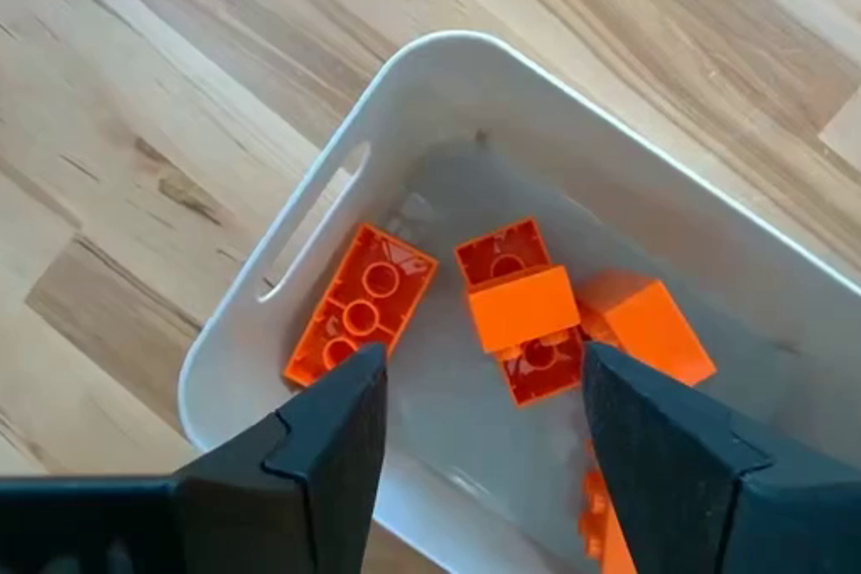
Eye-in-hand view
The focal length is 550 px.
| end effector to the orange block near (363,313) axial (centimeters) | 9.1 |
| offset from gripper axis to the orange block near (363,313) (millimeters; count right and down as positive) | (-39, 30) |
